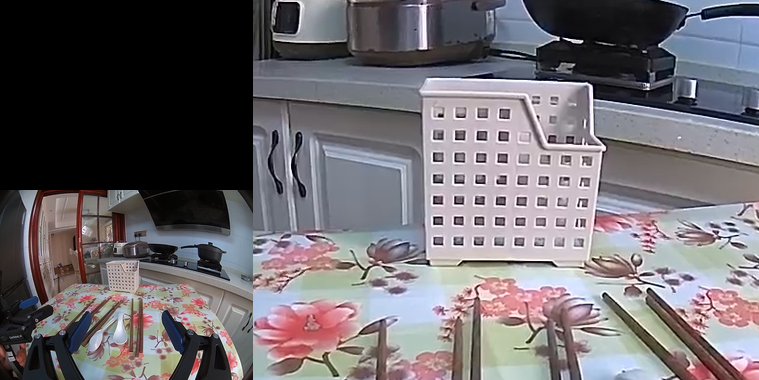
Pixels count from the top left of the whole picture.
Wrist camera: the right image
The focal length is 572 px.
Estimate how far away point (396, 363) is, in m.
0.347
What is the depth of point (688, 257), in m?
0.517
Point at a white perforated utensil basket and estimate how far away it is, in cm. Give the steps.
Pixel: (510, 186)
Edge pixels: (422, 170), (599, 172)
Apparent span = √((599 - 422)² + (172 - 170)²) = 177 px
Real span ≈ 14.1 cm
Depth = focal length × real span / apparent span = 572 × 14.1 / 177 = 45.6 cm
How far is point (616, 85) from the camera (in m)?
0.909
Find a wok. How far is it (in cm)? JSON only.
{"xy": [603, 14], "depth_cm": 86.3}
